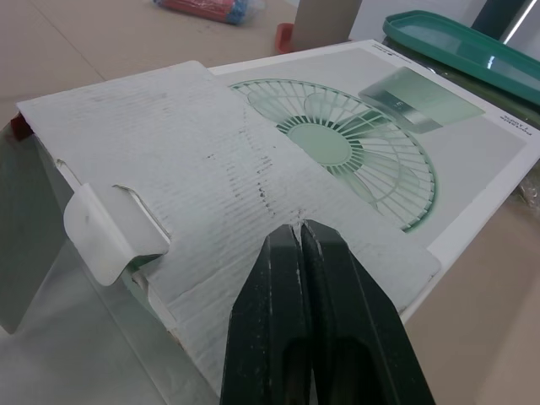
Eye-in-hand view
Operator: Could you estimate how far the surface at (209,272) is from the camera in centimeters? Format: JSON
Robot: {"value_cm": 9.7}
Operator: Could you estimate how far the surface at (354,134) is from the camera in centimeters? Format: JSON
Robot: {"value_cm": 16.6}
Operator: Could you estimate how far the surface at (236,99) is from the camera in centimeters? Format: JSON
Robot: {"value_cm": 15.9}
Operator: Could you estimate how far the surface at (406,162) is from the camera in centimeters? Format: JSON
Robot: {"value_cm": 15.8}
Operator: Could you estimate how far the surface at (160,87) is from the camera in centimeters? Format: JSON
Robot: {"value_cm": 15.4}
Operator: Could you estimate how far the surface at (164,89) is from the camera in centimeters? Format: JSON
Robot: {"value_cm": 15.3}
